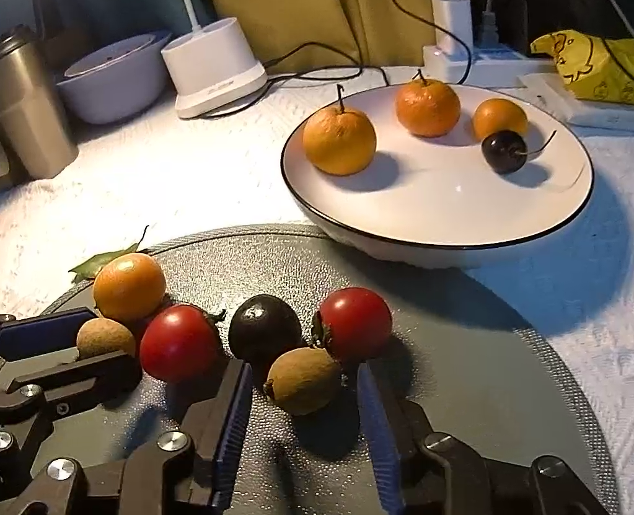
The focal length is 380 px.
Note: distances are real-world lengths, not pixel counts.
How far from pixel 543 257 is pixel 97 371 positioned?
20.4 cm

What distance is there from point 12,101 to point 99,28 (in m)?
0.231

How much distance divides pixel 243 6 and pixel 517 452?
1.494 feet

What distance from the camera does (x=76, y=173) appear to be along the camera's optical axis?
0.323 m

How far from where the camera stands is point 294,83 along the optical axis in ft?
1.256

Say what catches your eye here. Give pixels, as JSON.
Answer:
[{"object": "white plate", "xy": [431, 236]}]

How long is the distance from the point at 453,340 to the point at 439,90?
6.55 inches

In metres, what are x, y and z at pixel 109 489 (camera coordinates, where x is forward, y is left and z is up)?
(0.059, 0.042, -0.047)

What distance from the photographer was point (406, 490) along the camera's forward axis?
0.213 ft

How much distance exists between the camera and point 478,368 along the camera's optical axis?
0.433 ft

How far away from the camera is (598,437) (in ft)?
0.328

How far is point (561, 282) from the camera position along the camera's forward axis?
0.153m

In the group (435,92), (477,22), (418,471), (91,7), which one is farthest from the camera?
(91,7)

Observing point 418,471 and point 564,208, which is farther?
point 564,208

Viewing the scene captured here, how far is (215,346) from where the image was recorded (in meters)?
0.143

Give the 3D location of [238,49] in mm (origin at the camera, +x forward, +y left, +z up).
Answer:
(366, 84, 227)

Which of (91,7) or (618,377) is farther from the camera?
(91,7)

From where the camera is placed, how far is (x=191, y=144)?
315 millimetres
